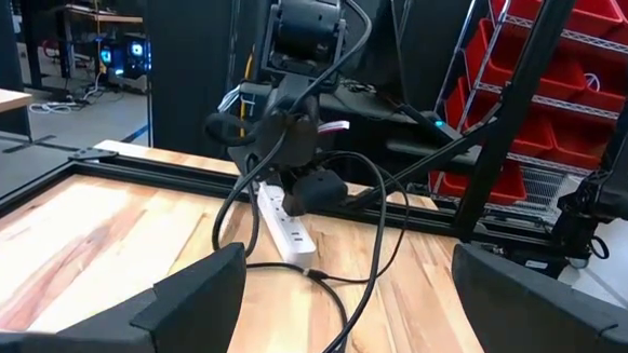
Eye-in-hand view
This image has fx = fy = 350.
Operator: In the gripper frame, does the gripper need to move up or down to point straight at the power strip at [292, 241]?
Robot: down
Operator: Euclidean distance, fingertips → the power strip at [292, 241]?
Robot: 40.3 cm
